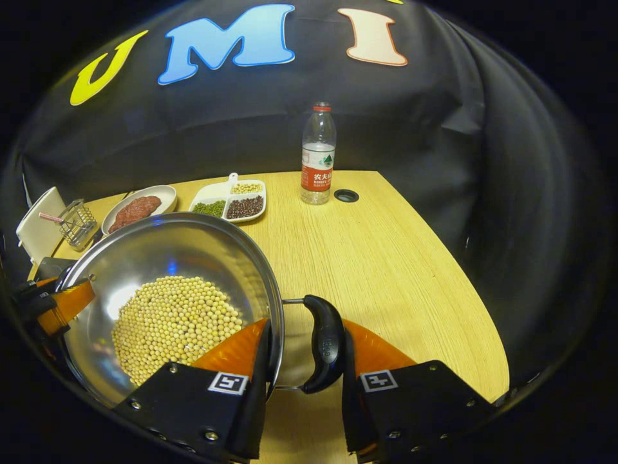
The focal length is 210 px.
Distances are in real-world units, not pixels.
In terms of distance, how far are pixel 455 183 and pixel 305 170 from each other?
533 mm

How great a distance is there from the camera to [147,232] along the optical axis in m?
0.20

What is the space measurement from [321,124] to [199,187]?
35.2 centimetres

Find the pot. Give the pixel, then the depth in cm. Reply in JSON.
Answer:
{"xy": [176, 245], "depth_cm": 21.2}

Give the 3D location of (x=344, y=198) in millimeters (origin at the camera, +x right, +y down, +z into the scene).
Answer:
(78, -82, 444)

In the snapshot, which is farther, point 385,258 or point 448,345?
point 385,258

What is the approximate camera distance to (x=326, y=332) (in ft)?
0.35

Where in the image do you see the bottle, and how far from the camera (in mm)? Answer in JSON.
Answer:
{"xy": [318, 154], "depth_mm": 351}

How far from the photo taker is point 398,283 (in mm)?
269

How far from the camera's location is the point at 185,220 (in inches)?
7.96

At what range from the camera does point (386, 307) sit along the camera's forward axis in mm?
239

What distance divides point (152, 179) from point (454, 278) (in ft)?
2.54

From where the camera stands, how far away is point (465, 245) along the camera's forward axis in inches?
26.65

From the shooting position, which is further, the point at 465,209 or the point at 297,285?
the point at 465,209

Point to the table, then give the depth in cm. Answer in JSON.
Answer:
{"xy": [388, 270], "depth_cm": 28.8}

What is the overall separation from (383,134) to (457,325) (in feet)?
1.73

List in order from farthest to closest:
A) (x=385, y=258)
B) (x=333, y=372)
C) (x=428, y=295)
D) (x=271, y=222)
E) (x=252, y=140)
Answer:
(x=252, y=140) → (x=271, y=222) → (x=385, y=258) → (x=428, y=295) → (x=333, y=372)

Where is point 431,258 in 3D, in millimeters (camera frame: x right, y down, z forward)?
(210, 50, 307)

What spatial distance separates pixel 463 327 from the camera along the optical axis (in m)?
0.20

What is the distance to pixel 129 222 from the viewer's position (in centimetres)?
32.0
